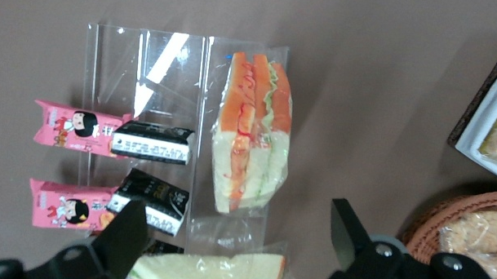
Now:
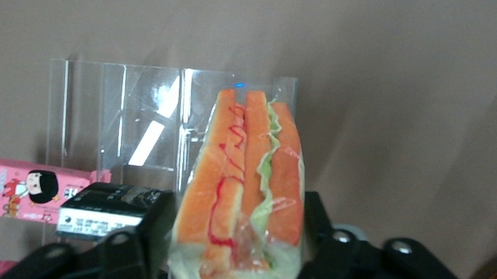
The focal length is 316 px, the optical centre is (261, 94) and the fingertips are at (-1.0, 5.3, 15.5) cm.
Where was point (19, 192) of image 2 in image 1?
[66, 128]
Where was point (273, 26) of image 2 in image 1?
[272, 5]
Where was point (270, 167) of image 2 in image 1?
[271, 99]
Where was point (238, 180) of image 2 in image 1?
[252, 105]
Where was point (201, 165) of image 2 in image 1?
[228, 95]
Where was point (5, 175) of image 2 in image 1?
[55, 114]
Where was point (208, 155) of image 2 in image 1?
[233, 90]
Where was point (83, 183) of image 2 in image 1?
[117, 122]
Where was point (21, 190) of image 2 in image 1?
[68, 126]
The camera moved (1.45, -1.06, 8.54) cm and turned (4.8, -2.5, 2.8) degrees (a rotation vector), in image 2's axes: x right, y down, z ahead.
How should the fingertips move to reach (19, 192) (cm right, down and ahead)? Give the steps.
Match in image 1: (66, 128)
Lens distortion: small
With the camera's turn undone = (66, 128) rotated by (-4.8, 2.5, -2.8) degrees = (85, 163)
Disparity in x = 85 - 19 = 66 px
Pixels from centre = 85 - 261 = -176 px
Depth = (focal length * move right - pixels from centre * move ahead) / disparity = (316 * 1.45 - (-176) * 8.54) / 66 = (458.2 - (-1503.04)) / 66 = 1961.24 / 66 = 29.7 cm
Right of the camera ≈ -23.1 cm
Down from the camera ≈ 9.4 cm
From the fingertips = (right, down, depth) - fingertips = (-23.1, 9.4, 29.7) - (-1.0, 5.3, 15.5) = (-22.1, 4.1, 14.2) cm
Between the fingers? no
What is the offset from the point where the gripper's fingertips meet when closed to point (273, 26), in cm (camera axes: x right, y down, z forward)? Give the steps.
Match in image 1: (272, 5)
Lens distortion: small
With the camera's turn undone = (272, 5) rotated by (-4.8, 2.5, -2.8) degrees = (282, 32)
Disparity in x = 282 - 273 = 9 px, too small to triangulate
Estimated depth ≈ 35.6 cm
Right of the camera = (x - centre x) * depth / focal length = (273 - 261) * 35.6 / 316 = 1.4 cm
Down from the camera = (y - centre y) * depth / focal length = (26 - 94) * 35.6 / 316 = -7.7 cm
From the fingertips = (right, down, depth) - fingertips = (1.4, -7.7, 35.6) - (-1.0, 5.3, 15.5) = (2.4, -13.0, 20.1) cm
Between the fingers? no
